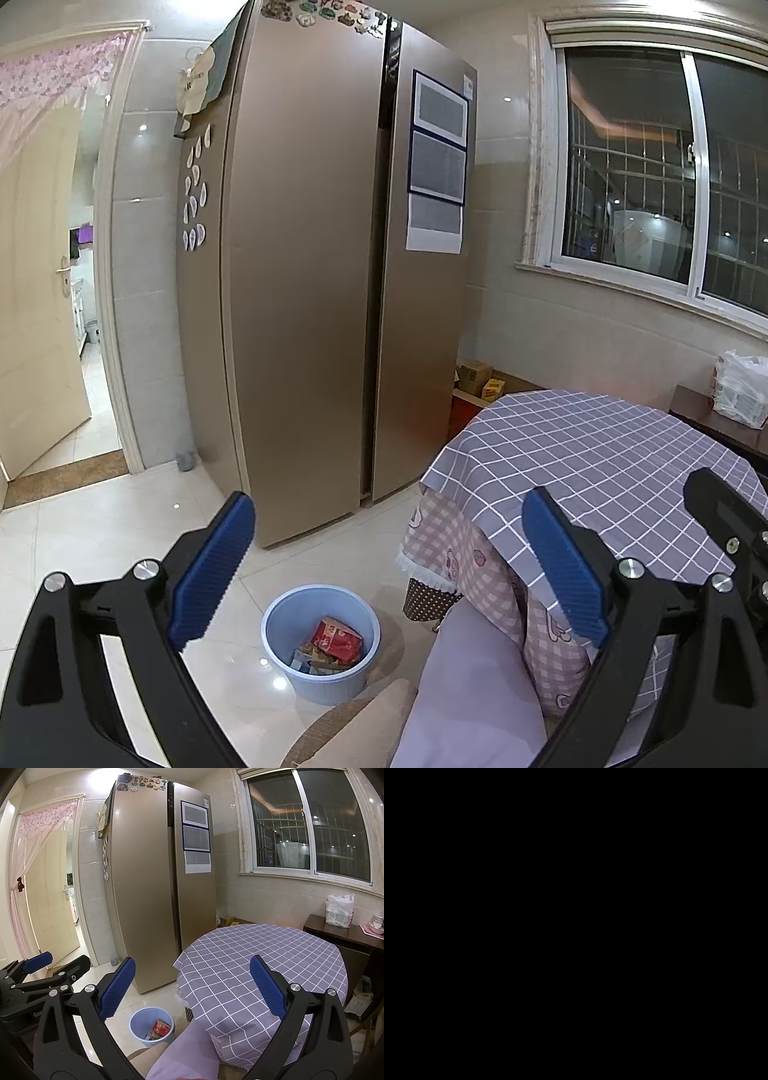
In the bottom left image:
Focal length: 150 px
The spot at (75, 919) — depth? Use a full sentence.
In camera coordinates, the spot at (75, 919) has a depth of 116.6 inches.
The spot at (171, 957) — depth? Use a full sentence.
In camera coordinates, the spot at (171, 957) has a depth of 47.0 inches.
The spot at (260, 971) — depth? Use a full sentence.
In camera coordinates, the spot at (260, 971) has a depth of 3.6 inches.
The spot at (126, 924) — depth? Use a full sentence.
In camera coordinates, the spot at (126, 924) has a depth of 35.6 inches.
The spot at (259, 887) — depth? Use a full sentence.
In camera coordinates, the spot at (259, 887) has a depth of 55.3 inches.
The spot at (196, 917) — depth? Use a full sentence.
In camera coordinates, the spot at (196, 917) has a depth of 50.1 inches.
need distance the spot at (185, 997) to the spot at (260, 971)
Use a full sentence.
The direct distance between the spot at (185, 997) and the spot at (260, 971) works out to 10.7 inches.
